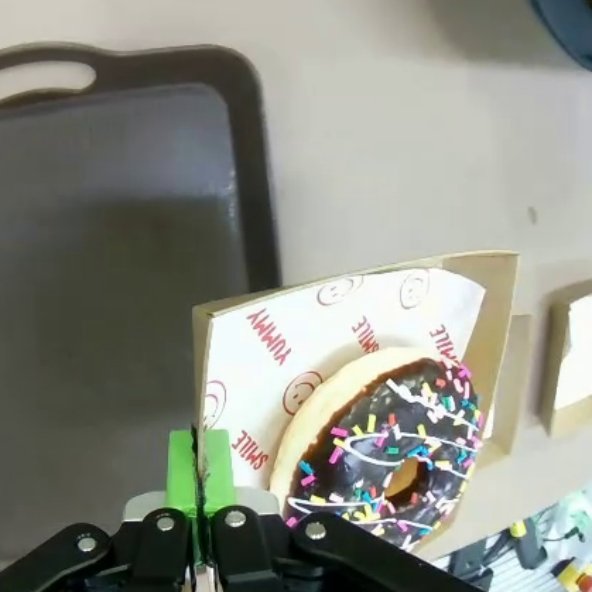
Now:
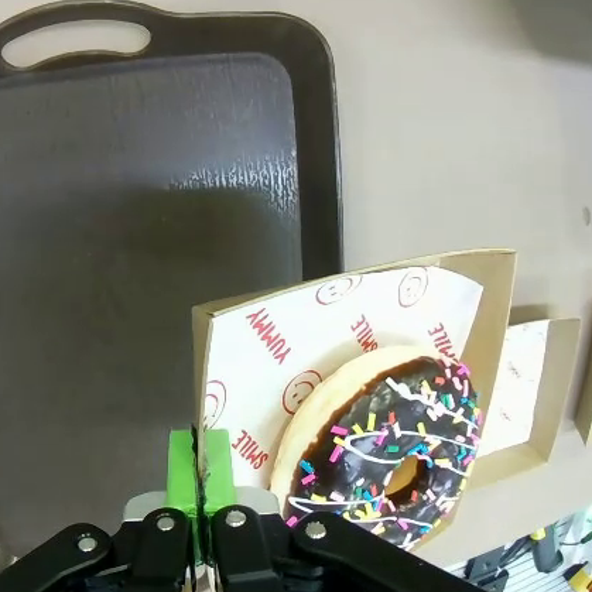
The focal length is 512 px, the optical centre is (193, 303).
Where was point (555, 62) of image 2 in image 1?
[491, 68]
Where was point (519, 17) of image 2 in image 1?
[451, 28]
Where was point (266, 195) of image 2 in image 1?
[212, 207]
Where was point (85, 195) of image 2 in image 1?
[44, 220]
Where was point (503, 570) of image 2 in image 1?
[487, 568]
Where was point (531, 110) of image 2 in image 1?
[467, 116]
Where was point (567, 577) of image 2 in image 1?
[555, 573]
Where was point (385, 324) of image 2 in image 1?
moved
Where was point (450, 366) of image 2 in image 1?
moved
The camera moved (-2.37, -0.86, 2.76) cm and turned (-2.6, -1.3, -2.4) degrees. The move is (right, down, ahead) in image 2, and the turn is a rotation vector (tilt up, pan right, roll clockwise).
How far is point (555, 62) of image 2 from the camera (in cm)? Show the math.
Same point in image 1: (491, 68)
Lens distortion: too large to triangulate
Depth ≈ 29.6 cm
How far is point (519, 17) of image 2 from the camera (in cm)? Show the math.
Same point in image 1: (451, 28)
Lens distortion: too large to triangulate
Depth ≈ 28.4 cm
